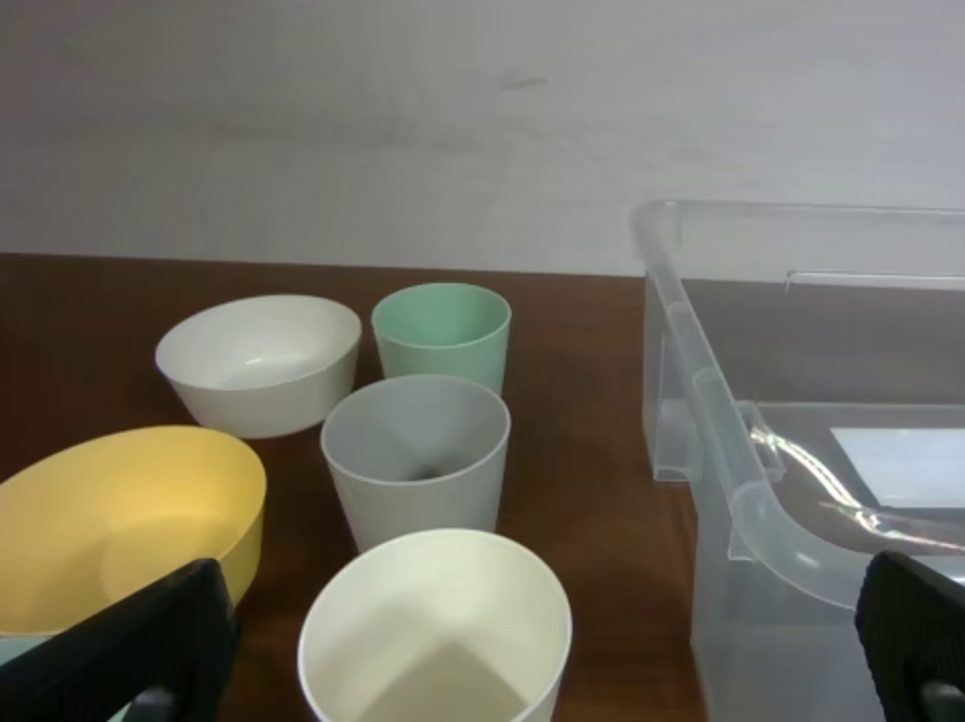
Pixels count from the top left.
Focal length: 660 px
Would tapping the container located at (923, 367) from the right move it closer to the middle of the image?
Yes
Tapping the white bowl located at (257, 356) on its left edge sends it which way, away from the centre or toward the centre of the image?
Toward the centre
Suppose the container located at (923, 367) and a cup placed at the exact middle of the image trade positions. Which way does the container located at (923, 367) travel, left or right?
Left
If this photo were rotated 90 degrees counterclockwise, would the white bowl located at (257, 356) end up nearer the bottom or top?
Bottom
